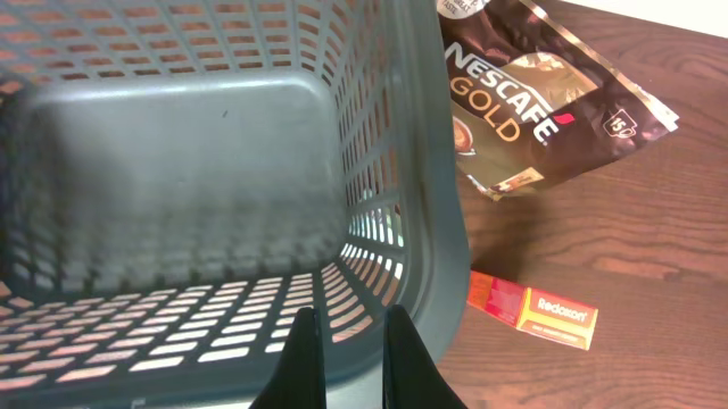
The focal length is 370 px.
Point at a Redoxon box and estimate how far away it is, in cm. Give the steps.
Location: (547, 316)
Edge pixels: (523, 331), (536, 289)
Apparent size = √((536 − 523)² + (331 − 289)²) = 44 px
Real size ≈ 3.8 cm
Distance = focal length × real size / apparent size = 370 × 3.8 / 44 = 32.0 cm
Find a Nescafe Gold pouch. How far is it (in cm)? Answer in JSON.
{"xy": [554, 115], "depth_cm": 31.5}
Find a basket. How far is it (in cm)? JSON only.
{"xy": [229, 194], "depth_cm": 41.1}
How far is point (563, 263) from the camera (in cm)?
47.0
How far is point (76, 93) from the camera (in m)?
0.402
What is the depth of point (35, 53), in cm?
34.3
